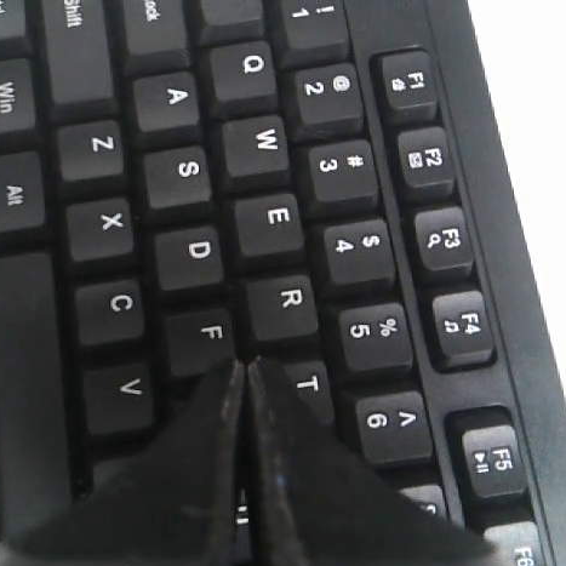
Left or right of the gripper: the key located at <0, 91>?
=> left
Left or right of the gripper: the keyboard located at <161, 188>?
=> left
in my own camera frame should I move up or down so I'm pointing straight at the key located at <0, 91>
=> up
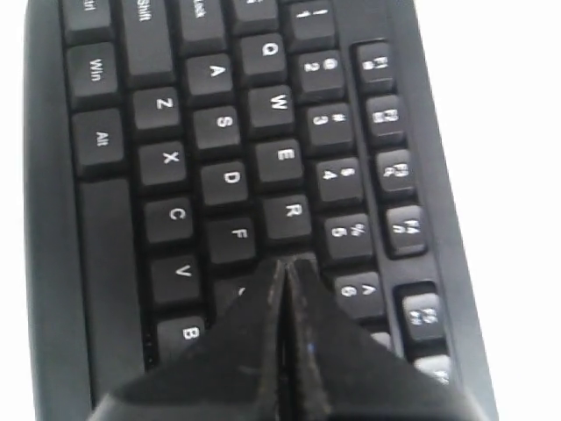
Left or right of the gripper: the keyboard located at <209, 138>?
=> left
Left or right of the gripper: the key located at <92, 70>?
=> left
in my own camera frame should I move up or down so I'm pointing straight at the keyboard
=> up
